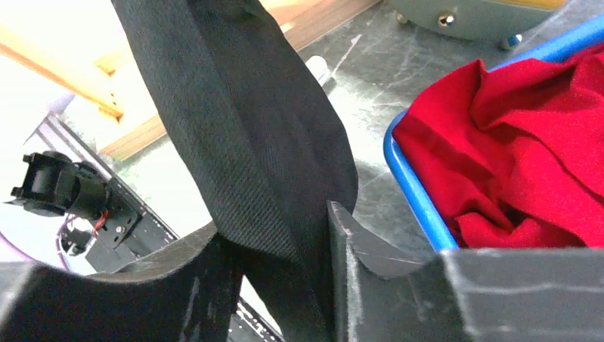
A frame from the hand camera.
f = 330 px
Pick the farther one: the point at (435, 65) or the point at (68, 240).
the point at (68, 240)
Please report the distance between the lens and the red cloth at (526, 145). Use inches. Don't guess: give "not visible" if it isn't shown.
10.5 inches
